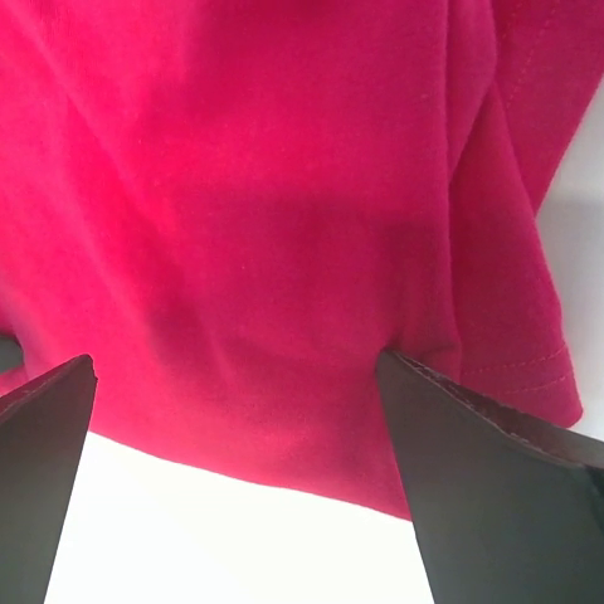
**Question:** From the jaws, how far left or right is the cloth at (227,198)?
**Answer:** left: 3mm

**Question:** Depth reading at the cloth?
(A) 159mm
(B) 103mm
**Answer:** (A)

